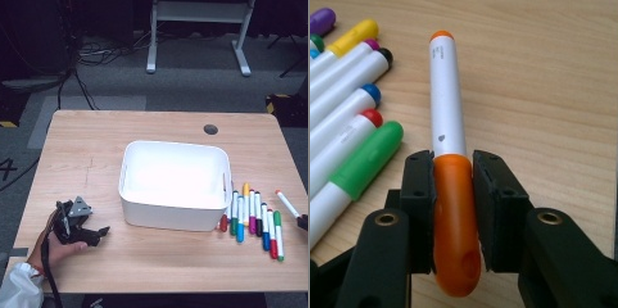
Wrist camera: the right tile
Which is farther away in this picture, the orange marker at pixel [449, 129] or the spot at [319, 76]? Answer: the spot at [319, 76]
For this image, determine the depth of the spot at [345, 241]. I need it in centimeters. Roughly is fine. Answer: 13 centimeters
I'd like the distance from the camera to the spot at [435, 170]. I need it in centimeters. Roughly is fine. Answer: 10 centimeters
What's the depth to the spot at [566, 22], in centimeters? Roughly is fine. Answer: 23 centimeters
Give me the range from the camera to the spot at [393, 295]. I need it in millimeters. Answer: 46 millimeters
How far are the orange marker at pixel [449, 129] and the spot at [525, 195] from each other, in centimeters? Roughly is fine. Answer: 5 centimeters
